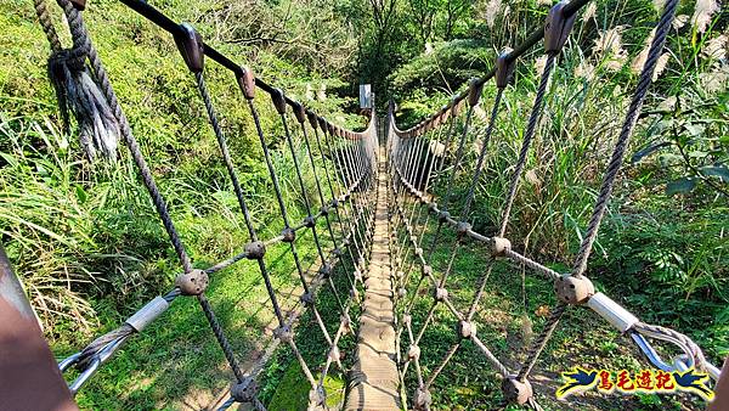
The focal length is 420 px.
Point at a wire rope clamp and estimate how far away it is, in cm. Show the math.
Location: (191, 48)
Opposite edges: (182, 23), (199, 72)
Size in pixels = sqrt((199 - 182)^2 + (72 - 23)^2) = 52 px
Real size: about 12.0 cm
Depth = focal length * real size / size in pixels = 420 * 12.0 / 52 = 96.9 cm
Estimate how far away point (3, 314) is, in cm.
41.6
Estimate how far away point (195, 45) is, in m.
0.970
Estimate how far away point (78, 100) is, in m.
1.237
